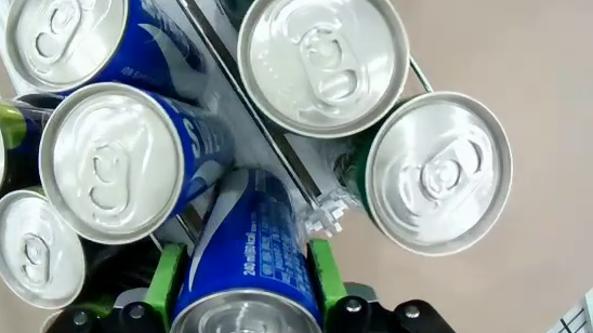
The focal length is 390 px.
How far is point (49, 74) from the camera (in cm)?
12.0
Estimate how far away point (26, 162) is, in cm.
15.2
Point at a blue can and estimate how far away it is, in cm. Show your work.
Location: (130, 152)
Edges: (78, 91), (179, 212)
Size in pixels = √((179 - 78)² + (212 - 91)²) = 158 px
Actual size ≈ 5.0 cm
Distance = focal length × actual size / size in pixels = 390 × 5.0 / 158 = 12.3 cm
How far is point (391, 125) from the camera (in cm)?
11.2
